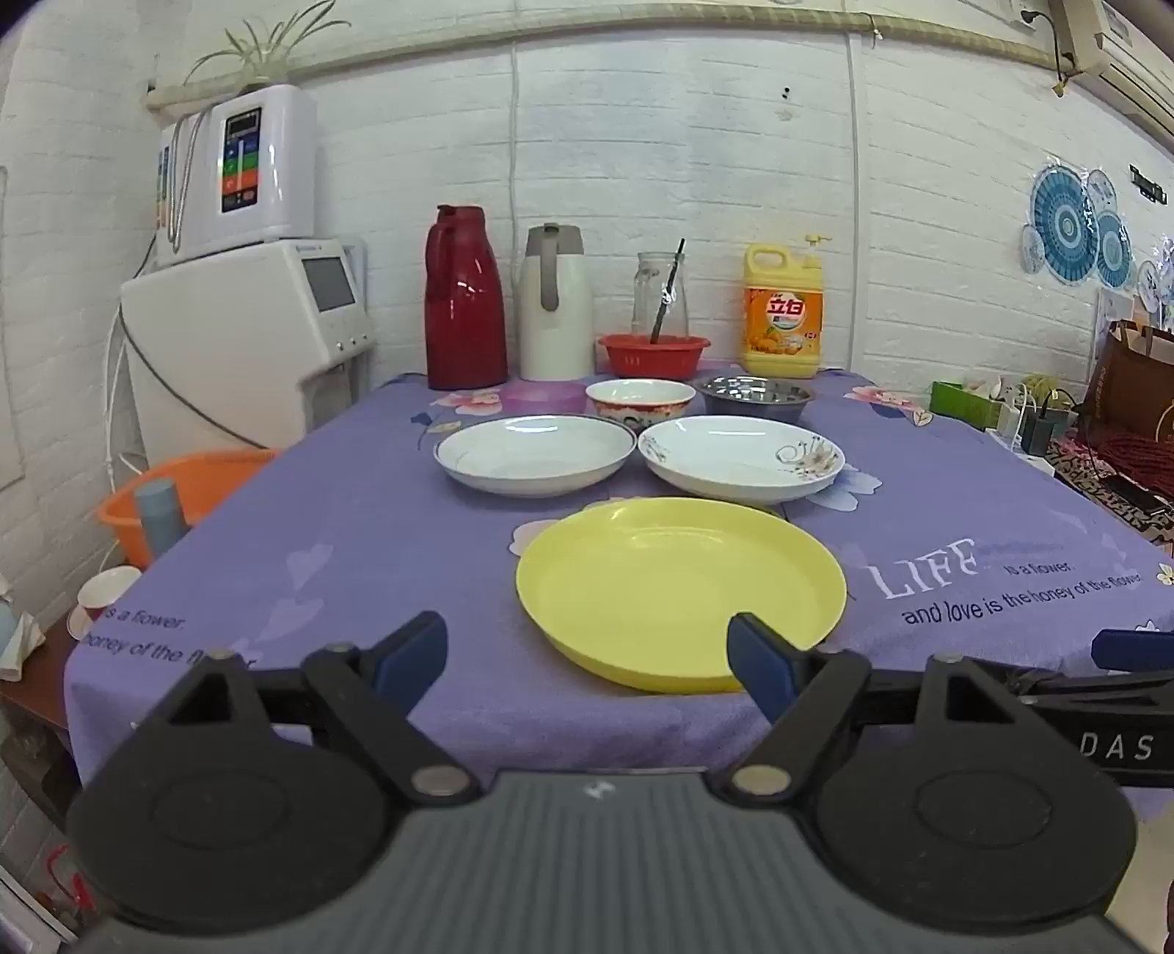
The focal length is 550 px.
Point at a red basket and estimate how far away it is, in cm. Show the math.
Location: (674, 356)
Edges: (608, 354), (699, 358)
Size in the image = √((699 − 608)² + (358 − 354)²) = 91 px
True size ≈ 14.5 cm
Depth = focal length × true size ÷ size in the image = 550 × 14.5 ÷ 91 = 87.6 cm
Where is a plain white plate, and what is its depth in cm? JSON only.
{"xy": [540, 455], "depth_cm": 49.8}
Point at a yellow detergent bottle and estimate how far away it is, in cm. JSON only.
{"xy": [784, 286], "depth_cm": 85.9}
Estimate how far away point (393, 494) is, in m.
0.44
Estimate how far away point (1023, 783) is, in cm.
4.7
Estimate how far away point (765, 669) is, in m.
0.11
